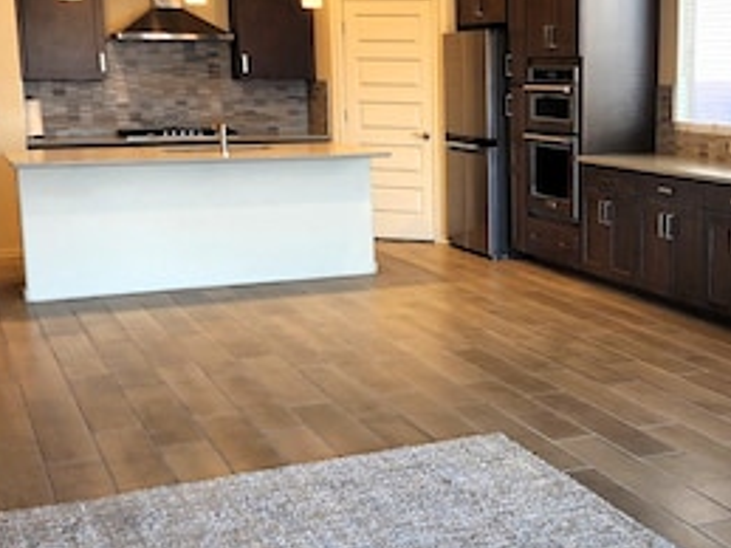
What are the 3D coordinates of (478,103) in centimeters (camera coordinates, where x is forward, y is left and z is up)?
(855, -87, 130)

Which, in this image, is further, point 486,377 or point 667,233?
point 667,233

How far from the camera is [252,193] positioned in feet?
24.4

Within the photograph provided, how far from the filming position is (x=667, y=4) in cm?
738

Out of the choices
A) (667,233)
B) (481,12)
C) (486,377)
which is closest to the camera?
(486,377)

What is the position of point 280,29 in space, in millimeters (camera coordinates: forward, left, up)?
(9986, 695, 2110)

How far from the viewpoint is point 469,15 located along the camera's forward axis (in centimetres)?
882

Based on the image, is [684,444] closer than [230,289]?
Yes

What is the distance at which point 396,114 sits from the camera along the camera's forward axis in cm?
935

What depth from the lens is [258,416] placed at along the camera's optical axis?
15.6 ft

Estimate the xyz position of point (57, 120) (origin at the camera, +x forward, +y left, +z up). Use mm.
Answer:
(9918, 2504, 1278)

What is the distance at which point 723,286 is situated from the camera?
5993 millimetres

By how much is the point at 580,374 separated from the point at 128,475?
7.04ft

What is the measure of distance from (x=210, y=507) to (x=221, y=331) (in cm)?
251

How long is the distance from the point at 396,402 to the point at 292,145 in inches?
147

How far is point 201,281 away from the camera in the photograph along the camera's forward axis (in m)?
7.43

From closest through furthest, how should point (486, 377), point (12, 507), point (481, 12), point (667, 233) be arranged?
point (12, 507) → point (486, 377) → point (667, 233) → point (481, 12)

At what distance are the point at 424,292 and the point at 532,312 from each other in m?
0.87

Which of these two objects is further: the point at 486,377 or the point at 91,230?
the point at 91,230

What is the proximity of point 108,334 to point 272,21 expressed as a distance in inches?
178

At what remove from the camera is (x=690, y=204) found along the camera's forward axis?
20.6 ft

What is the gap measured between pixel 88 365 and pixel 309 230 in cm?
234

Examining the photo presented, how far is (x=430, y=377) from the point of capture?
524 cm
